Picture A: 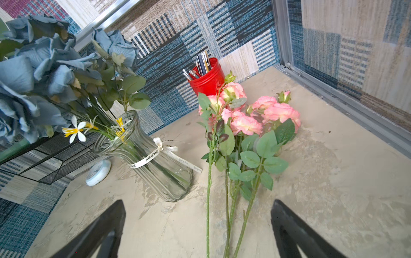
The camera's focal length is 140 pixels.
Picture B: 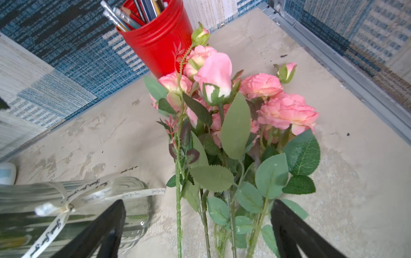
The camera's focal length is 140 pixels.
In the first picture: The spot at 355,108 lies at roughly 32.5 cm from the camera.
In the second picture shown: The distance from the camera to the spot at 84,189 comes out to 16.0 cm.
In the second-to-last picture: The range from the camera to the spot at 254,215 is 26.8 cm.
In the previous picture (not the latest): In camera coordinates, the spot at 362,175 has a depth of 23.1 cm.
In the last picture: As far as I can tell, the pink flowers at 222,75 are 18.4 cm from the camera.
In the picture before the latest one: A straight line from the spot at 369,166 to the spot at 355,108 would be 15.4 cm long.
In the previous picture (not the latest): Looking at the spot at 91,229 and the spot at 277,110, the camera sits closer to the spot at 91,229.
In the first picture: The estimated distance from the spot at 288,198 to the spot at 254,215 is 6.8 cm.
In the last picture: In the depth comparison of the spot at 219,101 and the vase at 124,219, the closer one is the vase at 124,219.
